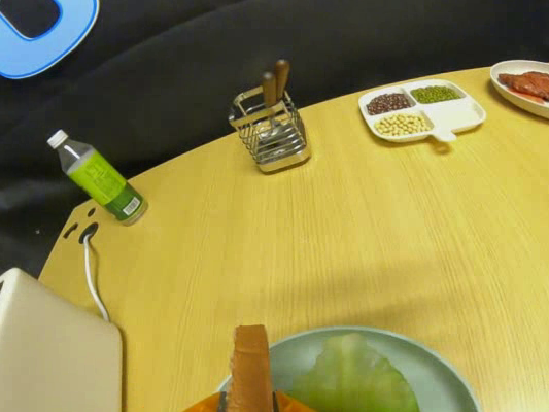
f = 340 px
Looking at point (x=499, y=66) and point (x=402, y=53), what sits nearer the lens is point (x=499, y=66).
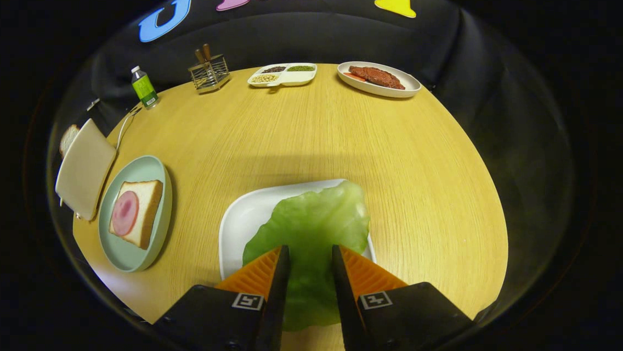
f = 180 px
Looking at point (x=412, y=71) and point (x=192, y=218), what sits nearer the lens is point (x=192, y=218).
